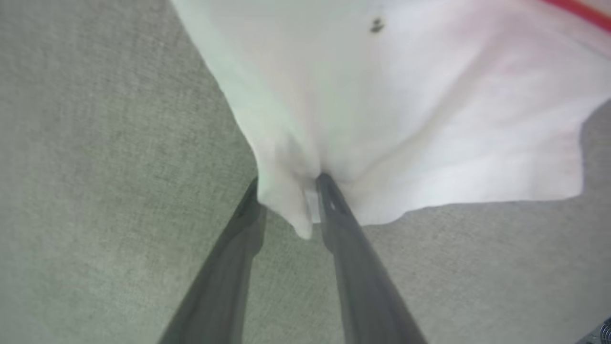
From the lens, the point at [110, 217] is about 91 millimetres away.
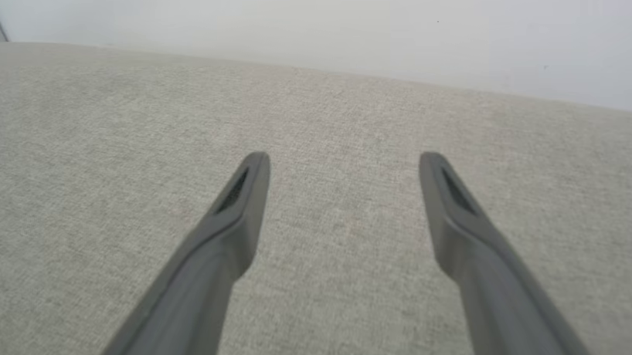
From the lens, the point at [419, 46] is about 453 millimetres away.
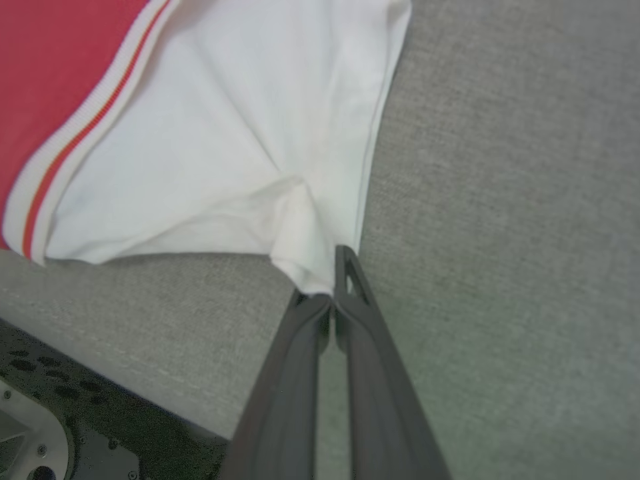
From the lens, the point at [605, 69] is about 120 millimetres away.
